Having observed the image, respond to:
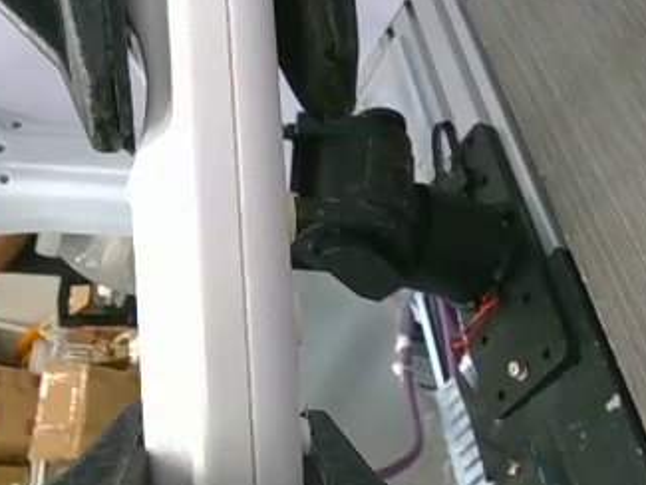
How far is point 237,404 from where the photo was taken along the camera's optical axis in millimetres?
104

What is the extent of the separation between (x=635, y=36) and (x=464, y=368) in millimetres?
211

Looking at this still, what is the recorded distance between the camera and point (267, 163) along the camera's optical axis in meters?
0.111

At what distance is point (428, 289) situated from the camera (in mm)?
508

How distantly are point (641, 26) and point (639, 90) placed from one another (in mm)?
38

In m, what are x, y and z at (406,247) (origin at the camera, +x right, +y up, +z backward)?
(0.044, -0.004, -0.477)

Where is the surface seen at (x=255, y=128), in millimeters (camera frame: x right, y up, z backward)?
(-9, 14, -111)

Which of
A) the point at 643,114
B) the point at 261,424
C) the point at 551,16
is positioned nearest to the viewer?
the point at 261,424

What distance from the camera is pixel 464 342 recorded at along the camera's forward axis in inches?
21.16

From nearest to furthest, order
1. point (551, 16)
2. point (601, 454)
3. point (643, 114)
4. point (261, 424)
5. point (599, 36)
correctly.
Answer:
point (261, 424)
point (601, 454)
point (643, 114)
point (599, 36)
point (551, 16)

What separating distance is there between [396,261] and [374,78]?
340 millimetres

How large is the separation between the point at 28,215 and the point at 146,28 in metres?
0.366

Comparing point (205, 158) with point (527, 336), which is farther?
point (527, 336)

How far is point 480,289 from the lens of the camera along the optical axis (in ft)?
1.690

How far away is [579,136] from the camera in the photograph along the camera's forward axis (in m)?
0.508

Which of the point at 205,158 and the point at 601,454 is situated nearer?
the point at 205,158

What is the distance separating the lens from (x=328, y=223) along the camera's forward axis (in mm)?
457

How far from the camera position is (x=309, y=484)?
10.7 centimetres

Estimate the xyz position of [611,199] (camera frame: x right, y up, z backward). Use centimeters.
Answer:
(15.0, 2.1, -47.0)

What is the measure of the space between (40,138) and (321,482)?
394mm

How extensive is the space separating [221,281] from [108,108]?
0.104 feet

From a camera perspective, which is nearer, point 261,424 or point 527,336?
point 261,424

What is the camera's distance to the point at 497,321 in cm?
51.4
